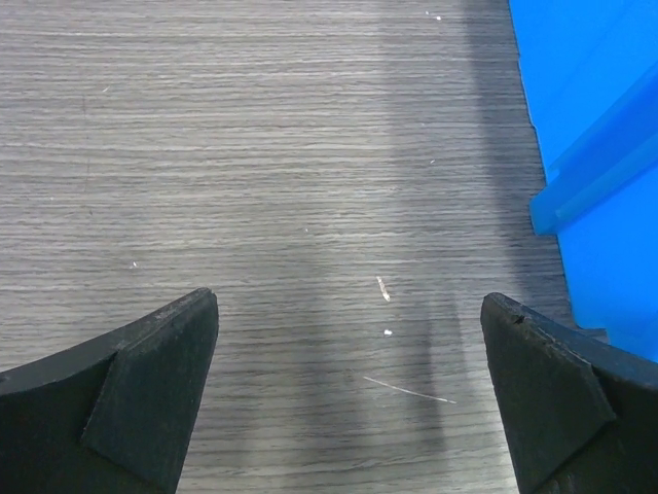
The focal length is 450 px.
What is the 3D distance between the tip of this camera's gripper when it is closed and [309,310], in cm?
3.2

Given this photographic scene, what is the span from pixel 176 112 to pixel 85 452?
16.0 cm

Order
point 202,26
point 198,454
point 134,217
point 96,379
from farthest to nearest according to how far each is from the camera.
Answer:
point 202,26 > point 134,217 > point 198,454 > point 96,379

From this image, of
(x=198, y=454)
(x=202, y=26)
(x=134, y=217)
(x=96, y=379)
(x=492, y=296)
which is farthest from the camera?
(x=202, y=26)

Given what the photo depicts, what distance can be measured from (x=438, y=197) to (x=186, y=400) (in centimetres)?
12.9

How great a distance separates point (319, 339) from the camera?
0.17 metres

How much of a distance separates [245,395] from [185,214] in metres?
0.08

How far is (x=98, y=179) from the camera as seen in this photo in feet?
0.64

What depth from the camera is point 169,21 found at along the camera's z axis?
22.0 centimetres

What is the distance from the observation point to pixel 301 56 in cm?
21.5

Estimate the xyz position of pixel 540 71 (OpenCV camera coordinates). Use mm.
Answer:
(94, -78, 192)

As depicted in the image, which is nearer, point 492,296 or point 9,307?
point 492,296

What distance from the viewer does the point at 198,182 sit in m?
0.19

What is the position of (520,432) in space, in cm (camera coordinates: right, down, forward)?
(5.0, 4.8, 11.2)

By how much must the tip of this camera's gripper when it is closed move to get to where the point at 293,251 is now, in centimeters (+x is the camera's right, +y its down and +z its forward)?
(-2.1, -1.7, 3.6)

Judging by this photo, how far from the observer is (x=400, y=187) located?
7.65 inches

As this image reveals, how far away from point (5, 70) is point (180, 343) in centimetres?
17.6

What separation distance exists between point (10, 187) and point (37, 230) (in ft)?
0.08

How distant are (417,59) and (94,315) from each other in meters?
0.18

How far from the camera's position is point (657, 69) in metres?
0.11

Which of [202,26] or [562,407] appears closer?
[562,407]

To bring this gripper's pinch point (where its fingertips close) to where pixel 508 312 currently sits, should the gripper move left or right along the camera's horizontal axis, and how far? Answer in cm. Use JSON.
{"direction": "right", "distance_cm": 4.4}

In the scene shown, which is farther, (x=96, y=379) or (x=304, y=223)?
(x=304, y=223)

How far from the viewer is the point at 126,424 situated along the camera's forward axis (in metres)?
0.09

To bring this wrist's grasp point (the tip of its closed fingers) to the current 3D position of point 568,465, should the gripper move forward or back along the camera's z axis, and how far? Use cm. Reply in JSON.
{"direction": "back", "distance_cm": 6.2}

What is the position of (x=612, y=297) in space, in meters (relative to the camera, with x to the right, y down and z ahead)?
(0.098, 0.018, 0.146)

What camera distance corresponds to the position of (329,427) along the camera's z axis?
16.4 centimetres
